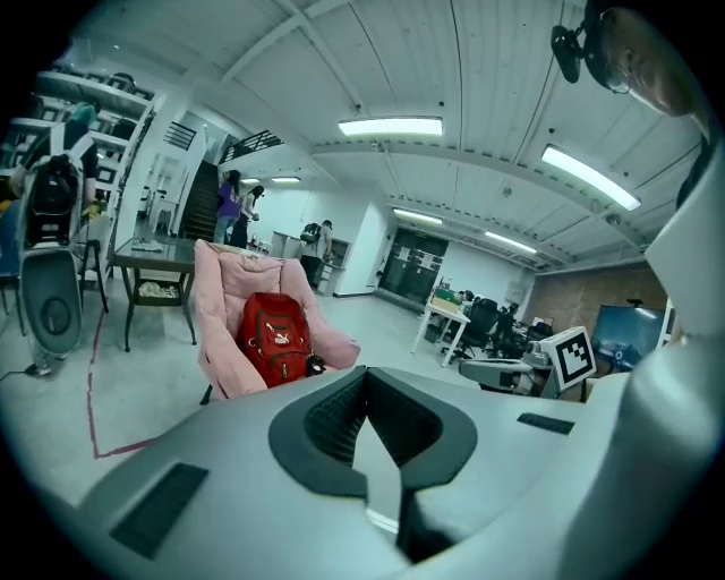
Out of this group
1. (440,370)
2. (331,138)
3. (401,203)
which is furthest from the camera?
(401,203)

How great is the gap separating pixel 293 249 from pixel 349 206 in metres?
1.756

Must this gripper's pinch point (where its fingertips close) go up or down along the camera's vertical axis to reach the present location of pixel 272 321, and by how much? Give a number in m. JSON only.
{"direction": "down", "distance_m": 0.110}

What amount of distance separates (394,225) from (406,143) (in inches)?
124.92

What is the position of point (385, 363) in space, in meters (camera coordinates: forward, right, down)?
(1.969, 0.273, 0.933)

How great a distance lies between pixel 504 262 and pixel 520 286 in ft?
2.758

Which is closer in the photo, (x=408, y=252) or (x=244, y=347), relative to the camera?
(x=244, y=347)

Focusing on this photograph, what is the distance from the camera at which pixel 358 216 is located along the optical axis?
12.570 ft

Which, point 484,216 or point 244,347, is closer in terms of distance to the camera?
point 244,347

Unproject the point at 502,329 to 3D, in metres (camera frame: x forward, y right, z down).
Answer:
(2.810, 2.771, 0.849)

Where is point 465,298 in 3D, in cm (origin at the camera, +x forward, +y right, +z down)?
(347.0, 225.7, 26.5)

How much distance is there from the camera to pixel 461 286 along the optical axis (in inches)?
176.24

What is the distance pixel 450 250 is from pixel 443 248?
8.86 inches

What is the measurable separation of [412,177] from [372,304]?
3.139 meters

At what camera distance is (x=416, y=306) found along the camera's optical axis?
491.1cm

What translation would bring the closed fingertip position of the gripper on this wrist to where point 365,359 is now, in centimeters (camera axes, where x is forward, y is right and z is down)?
(180.0, 1.6, 80.4)

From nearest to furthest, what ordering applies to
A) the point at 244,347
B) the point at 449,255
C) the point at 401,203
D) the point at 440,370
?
the point at 244,347 < the point at 440,370 < the point at 401,203 < the point at 449,255

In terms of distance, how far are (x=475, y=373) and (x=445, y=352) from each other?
121.13 inches

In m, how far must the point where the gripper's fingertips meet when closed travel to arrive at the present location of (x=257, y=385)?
0.464

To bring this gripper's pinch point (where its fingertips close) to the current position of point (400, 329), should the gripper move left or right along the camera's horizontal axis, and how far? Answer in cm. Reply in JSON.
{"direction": "right", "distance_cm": 73.6}

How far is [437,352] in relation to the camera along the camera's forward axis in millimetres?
2705

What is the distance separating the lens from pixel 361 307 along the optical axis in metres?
3.907

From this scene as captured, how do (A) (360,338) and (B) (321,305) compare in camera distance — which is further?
(B) (321,305)

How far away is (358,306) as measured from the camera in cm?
392.2

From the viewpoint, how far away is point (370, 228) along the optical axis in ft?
13.783

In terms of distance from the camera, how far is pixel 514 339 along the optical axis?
2.656 meters

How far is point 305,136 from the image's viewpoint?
8.299 ft
